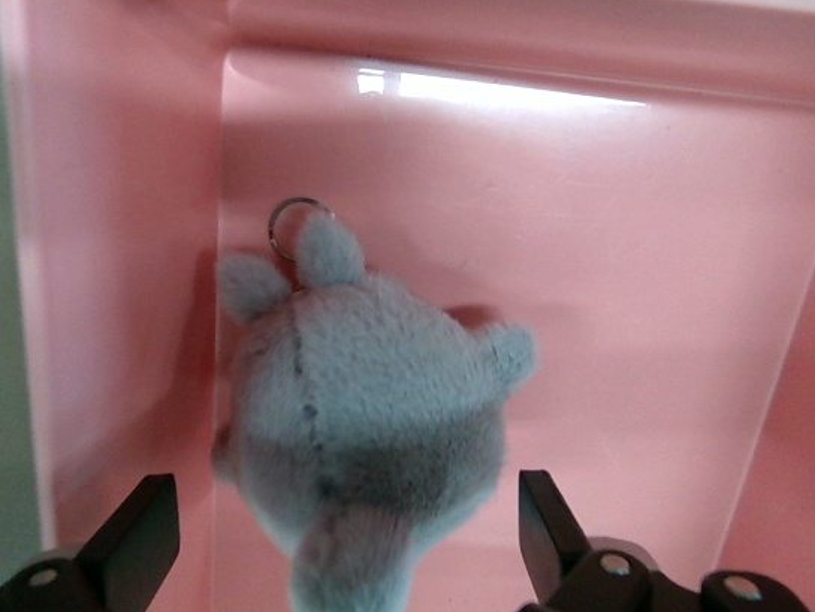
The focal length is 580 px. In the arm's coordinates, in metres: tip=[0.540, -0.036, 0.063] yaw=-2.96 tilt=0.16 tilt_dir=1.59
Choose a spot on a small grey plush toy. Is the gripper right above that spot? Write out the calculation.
Small grey plush toy: pixel (361, 448)
Going straight down, the gripper lands at: (348, 482)
Offset right in the image ≈ 0.005 m
Offset up in the image ≈ 0.015 m
Image right, in the arm's axes = (cos(yaw), sin(yaw)) = (cos(-2.96), sin(-2.96)) = (-0.984, -0.181)
Image up, in the arm's axes = (-sin(yaw), cos(yaw)) = (0.181, -0.984)
Move = offset right * image right + offset up * image up = 0.005 * (-0.984, -0.181) + 0.015 * (0.181, -0.984) = (-0.002, -0.016) m
Target = tip + move = (0.540, -0.036) + (-0.002, -0.016) = (0.538, -0.052) m
Length of the move = sqrt((-0.002)^2 + (-0.016)^2) = 0.016 m
Lined up (within 0.02 m)? 0.016 < 0.02, so yes
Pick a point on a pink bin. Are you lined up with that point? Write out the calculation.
Pink bin: pixel (603, 157)
Going straight down, the gripper lands at: (348, 482)
Offset right in the image ≈ 0.086 m
Offset up in the image ≈ 0.085 m
Image right, in the arm's axes = (cos(yaw), sin(yaw)) = (cos(-2.96), sin(-2.96)) = (-0.984, -0.181)
Image up, in the arm's axes = (-sin(yaw), cos(yaw)) = (0.181, -0.984)
Move = offset right * image right + offset up * image up = 0.086 * (-0.984, -0.181) + 0.085 * (0.181, -0.984) = (-0.069, -0.099) m
Target = tip + move = (0.540, -0.036) + (-0.069, -0.099) = (0.471, -0.135) m
Length of the move = sqrt((-0.069)^2 + (-0.099)^2) = 0.121 m
Lined up (within 0.02 m)? 0.121 >= 0.02, so no
